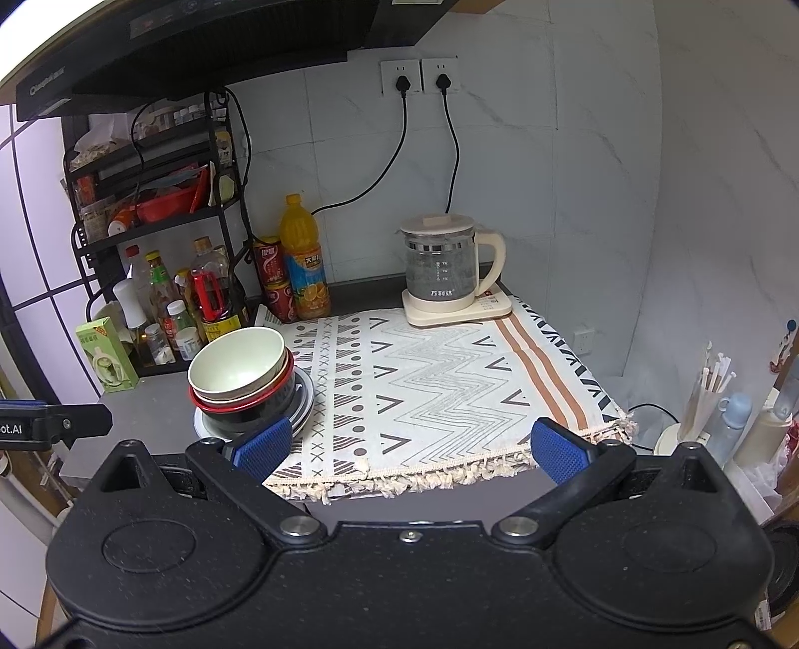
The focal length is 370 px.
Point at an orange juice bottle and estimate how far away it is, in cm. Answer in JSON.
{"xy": [298, 226], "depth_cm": 71.1}
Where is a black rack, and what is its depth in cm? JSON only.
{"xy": [118, 172], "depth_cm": 58.3}
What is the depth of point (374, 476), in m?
0.46
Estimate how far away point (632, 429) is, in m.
0.48
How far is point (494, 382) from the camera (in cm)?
58.3
